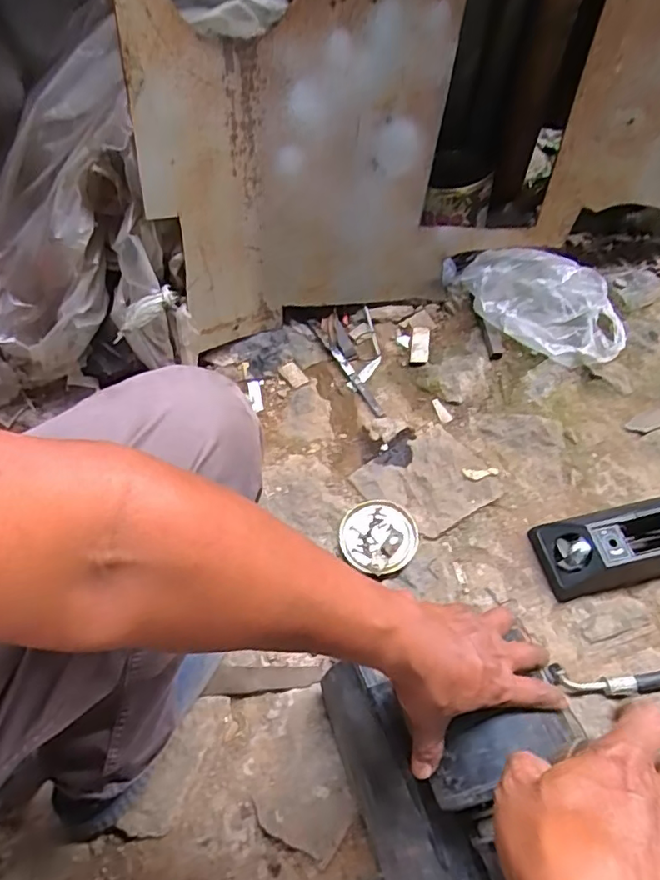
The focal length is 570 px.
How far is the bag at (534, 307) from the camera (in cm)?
96.0
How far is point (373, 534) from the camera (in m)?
0.787
